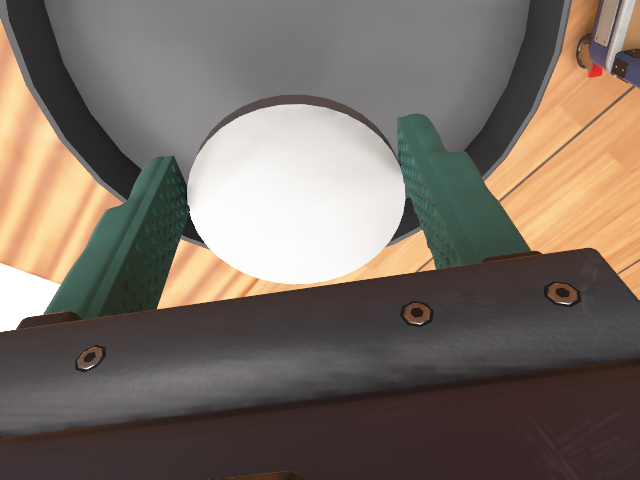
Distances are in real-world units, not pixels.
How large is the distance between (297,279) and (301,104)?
0.253 ft

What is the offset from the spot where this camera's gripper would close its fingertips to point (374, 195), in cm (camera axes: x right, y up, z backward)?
(3.1, -1.2, -0.2)

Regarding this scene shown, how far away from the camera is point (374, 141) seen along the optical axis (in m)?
0.138

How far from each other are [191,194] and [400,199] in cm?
7.6

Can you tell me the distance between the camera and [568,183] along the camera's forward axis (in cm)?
128.6

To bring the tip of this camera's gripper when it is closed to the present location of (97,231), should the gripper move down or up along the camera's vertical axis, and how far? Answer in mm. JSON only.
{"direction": "down", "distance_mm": 26}

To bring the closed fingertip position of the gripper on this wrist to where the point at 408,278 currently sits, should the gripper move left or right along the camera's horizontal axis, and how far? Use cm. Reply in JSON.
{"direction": "right", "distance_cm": 2.5}

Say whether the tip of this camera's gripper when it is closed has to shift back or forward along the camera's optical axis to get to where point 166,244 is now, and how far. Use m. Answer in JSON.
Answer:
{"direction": "back", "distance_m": 0.022}

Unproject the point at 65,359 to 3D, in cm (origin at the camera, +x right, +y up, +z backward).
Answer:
(-4.0, -1.9, -6.5)

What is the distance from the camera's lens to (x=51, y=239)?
35.8 centimetres

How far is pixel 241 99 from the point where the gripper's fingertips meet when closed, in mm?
155

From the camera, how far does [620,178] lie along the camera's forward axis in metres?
1.282

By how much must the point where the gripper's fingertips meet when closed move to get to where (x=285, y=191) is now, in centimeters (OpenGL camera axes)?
(-0.1, -1.1, 0.1)

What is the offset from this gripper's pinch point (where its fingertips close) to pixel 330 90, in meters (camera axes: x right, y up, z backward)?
(0.018, 0.073, -0.132)

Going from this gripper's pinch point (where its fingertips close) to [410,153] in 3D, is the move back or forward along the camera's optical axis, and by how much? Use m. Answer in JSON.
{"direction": "back", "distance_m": 0.024}

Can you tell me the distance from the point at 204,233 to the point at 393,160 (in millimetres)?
76

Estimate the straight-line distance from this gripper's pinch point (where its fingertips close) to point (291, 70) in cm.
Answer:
14.8

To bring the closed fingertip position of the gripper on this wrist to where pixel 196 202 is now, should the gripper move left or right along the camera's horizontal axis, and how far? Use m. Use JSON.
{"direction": "left", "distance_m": 0.034}

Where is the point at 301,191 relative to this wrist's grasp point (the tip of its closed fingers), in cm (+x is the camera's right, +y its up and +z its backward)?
(0.4, -1.1, 0.1)

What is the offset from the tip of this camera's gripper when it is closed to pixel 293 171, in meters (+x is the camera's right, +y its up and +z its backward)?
(0.002, -0.005, 0.006)
